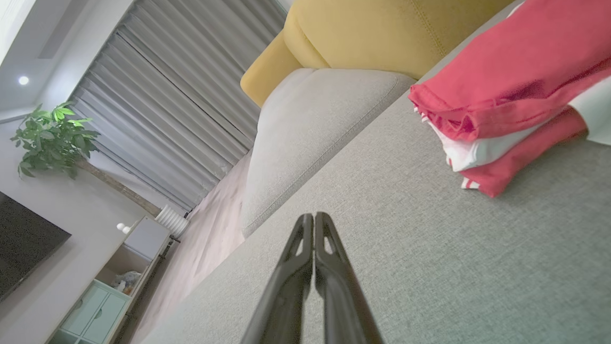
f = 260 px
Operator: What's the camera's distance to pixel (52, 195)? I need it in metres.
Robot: ~2.605 metres.
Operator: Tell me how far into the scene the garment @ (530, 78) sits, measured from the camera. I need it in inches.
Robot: ~6.2 inches.
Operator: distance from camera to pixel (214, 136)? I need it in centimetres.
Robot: ~375.6 centimetres.
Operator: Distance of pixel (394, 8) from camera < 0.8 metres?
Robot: Yes.
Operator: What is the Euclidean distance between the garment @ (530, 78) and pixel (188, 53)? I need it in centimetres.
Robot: ~384.8 centimetres.
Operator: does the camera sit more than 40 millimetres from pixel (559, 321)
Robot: Yes.
